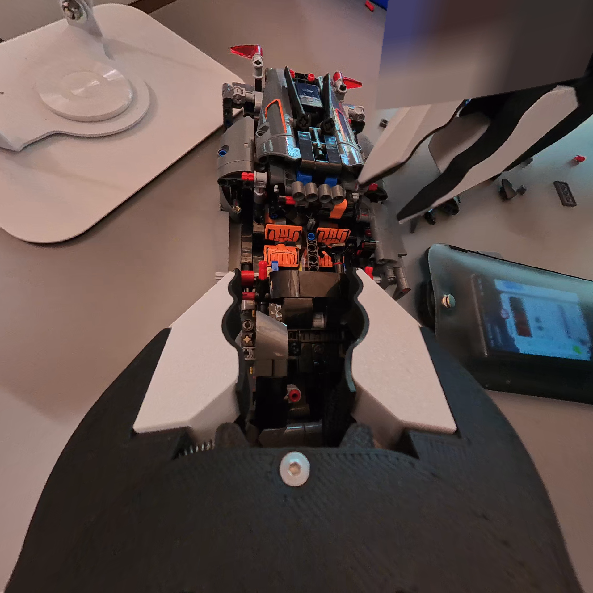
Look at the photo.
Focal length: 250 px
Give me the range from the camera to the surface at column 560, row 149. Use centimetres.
around 31.1 centimeters
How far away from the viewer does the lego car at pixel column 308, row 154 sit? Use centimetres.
around 14.1 centimeters
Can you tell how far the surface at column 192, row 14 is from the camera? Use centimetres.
around 25.8 centimeters
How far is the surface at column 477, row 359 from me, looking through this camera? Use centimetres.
around 17.7 centimeters
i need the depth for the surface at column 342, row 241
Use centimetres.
around 16.7 centimeters
